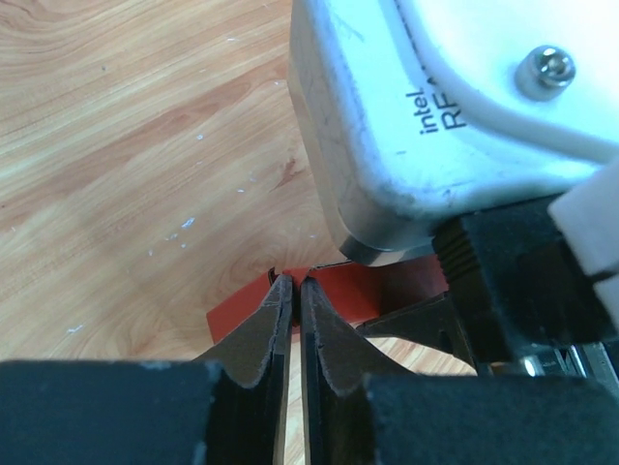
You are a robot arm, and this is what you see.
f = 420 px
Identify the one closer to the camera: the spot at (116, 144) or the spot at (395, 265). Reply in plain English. The spot at (395, 265) is closer to the camera.
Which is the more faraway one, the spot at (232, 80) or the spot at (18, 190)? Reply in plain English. Farther: the spot at (232, 80)
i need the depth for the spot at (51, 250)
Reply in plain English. The camera is 0.205 meters from the spot at (51, 250).
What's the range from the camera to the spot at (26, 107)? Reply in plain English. Maybe 0.214 meters.
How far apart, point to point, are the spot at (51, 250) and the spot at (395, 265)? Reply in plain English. Roughly 0.168 meters.
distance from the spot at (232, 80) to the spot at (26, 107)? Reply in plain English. 0.117 meters or so.
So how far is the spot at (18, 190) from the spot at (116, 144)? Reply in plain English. It comes to 0.053 meters.
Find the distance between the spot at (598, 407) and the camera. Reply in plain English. It's about 0.032 meters away.
